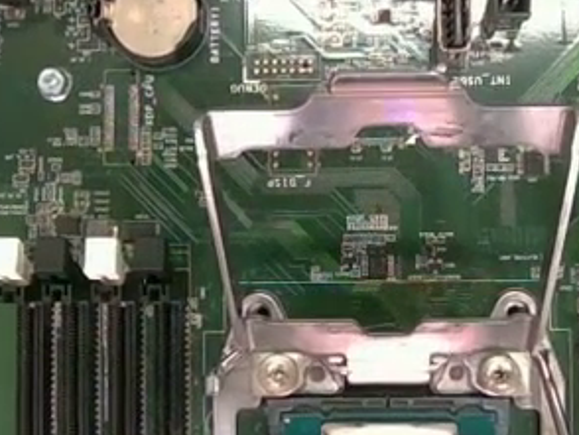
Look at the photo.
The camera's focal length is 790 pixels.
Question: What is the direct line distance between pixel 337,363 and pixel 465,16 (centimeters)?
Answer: 7.7

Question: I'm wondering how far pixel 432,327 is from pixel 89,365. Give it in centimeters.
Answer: 7.5

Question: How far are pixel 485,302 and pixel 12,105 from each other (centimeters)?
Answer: 11.5

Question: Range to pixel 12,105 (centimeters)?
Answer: 18.2

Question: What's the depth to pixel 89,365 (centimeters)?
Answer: 17.3

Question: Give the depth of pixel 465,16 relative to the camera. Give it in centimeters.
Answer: 16.0

